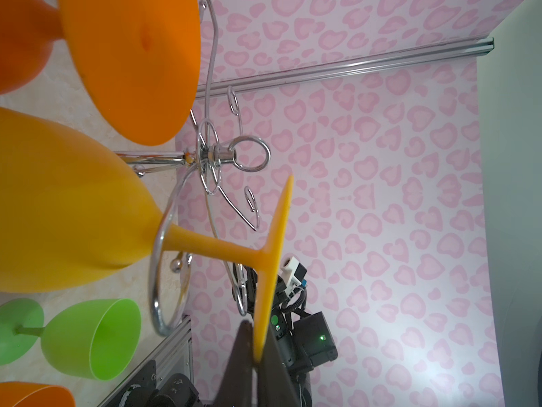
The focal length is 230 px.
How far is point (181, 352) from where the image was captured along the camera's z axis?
70.8cm

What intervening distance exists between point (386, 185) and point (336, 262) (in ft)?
0.893

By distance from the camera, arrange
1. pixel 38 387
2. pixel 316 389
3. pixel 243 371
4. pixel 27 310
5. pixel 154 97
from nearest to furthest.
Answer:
pixel 243 371, pixel 154 97, pixel 38 387, pixel 27 310, pixel 316 389

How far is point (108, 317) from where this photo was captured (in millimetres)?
297

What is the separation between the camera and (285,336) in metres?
0.423

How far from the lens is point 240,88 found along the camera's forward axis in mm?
760

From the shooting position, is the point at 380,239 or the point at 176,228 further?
the point at 380,239

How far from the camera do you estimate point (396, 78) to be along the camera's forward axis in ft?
2.413

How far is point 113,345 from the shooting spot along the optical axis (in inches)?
11.40

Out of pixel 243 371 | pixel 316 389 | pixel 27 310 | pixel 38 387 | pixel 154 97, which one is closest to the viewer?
pixel 243 371

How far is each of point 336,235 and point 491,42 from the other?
0.652 m

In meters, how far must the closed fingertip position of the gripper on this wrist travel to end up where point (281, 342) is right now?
0.376

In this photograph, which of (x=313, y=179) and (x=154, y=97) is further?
(x=313, y=179)

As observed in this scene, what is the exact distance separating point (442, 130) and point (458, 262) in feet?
1.210

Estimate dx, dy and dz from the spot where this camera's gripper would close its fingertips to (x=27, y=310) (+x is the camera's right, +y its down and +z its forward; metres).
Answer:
(-0.341, 0.093, 0.204)

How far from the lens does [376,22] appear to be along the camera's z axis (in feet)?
1.941

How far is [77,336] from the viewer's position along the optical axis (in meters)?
0.234

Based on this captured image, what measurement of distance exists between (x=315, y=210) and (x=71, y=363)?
65.9cm

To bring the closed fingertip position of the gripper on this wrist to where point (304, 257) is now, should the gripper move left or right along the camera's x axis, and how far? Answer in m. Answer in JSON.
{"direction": "right", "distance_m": 0.113}

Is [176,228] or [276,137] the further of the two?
[276,137]

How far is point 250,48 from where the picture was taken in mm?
621

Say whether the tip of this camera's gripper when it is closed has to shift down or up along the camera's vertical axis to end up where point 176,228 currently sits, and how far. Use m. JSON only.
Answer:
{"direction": "up", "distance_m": 0.042}

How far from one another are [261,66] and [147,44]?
2.325ft

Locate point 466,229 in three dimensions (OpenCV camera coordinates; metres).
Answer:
(0.576, 0.071, 0.724)

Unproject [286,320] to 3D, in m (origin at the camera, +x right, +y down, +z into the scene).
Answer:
(0.027, 0.208, 0.436)

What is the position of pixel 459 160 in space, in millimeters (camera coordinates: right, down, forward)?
(555, -118, 725)

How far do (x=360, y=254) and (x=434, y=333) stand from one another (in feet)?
0.965
